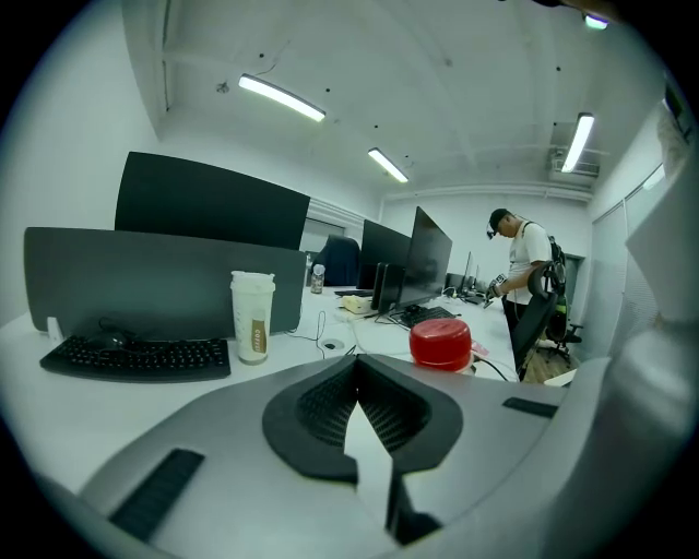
The red cap or the point at [201, 256], farther from camera? If it isn't there, say "n/a".
the point at [201, 256]

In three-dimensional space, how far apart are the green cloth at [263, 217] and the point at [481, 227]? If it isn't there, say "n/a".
n/a

